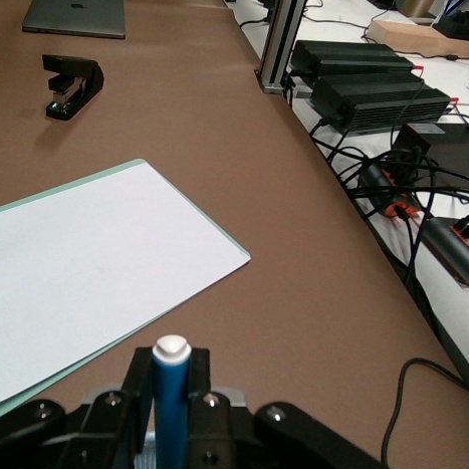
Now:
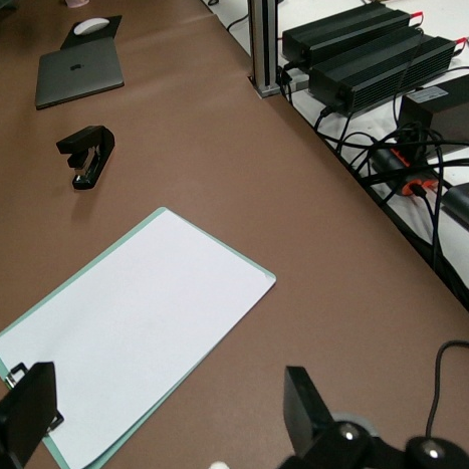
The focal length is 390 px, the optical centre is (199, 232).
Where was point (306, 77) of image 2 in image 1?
[309, 89]
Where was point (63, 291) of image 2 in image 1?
[6, 212]
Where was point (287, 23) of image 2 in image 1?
[301, 36]
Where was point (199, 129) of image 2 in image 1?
[195, 100]
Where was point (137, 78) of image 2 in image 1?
[139, 37]
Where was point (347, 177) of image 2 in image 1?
[335, 184]
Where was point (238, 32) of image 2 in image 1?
[249, 32]
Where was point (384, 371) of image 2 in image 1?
[347, 373]
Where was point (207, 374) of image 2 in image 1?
[157, 336]
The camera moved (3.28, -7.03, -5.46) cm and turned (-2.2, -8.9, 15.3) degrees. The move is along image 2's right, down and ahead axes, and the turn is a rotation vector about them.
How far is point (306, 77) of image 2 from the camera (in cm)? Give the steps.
In image 1: (309, 89)
Lens distortion: small
With the camera's turn undone = (309, 89) rotated by (2.2, 8.9, -15.3) degrees = (332, 30)
Shift in y = 30 - 77 = -47 px
Pixels from centre = 30 - 232 = -202 px
Depth = (focal length × move down - pixels from centre × move ahead) / shift = (390 × (-7.03) - (-202) × (-5.46)) / (-47) = (-2741.7 - 1102.92) / (-47) = -3844.62 / (-47) = 81.8 cm
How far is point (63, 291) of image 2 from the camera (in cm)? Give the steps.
In image 1: (6, 212)
Lens distortion: small
With the camera's turn undone = (6, 212) rotated by (2.2, 8.9, -15.3) degrees = (75, 240)
Shift in y = 240 - 291 = -51 px
Pixels from centre = 240 - 232 = 8 px
Depth = (focal length × move down - pixels from centre × move ahead) / shift = (390 × (-7.03) - 8 × (-5.46)) / (-51) = (-2741.7 - (-43.68)) / (-51) = -2698.02 / (-51) = 52.9 cm
